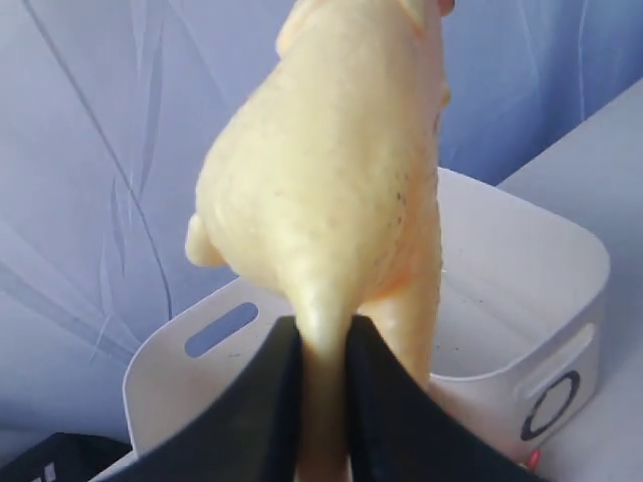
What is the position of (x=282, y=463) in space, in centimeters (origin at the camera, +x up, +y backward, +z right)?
(-3.6, -7.3, -0.5)

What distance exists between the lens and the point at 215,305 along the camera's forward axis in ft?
1.53

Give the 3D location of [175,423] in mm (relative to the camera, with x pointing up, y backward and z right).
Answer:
(-177, -430, -125)

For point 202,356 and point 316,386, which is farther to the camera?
point 202,356

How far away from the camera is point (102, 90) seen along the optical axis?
0.50 m

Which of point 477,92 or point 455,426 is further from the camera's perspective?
point 477,92

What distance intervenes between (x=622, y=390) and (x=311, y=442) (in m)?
0.44

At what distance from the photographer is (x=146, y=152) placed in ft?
1.79

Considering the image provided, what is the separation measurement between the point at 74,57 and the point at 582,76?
0.77 metres

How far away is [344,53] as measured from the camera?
0.413 feet

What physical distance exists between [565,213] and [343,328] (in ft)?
1.99

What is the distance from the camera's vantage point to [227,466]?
6.0 centimetres

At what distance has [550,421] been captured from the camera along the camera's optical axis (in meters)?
0.40

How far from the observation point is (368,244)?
108 millimetres

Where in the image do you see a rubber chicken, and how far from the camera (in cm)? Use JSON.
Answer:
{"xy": [332, 181], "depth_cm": 11.1}

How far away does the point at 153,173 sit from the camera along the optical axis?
0.56 metres

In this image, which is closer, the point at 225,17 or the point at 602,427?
the point at 602,427

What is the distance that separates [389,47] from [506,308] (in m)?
0.45
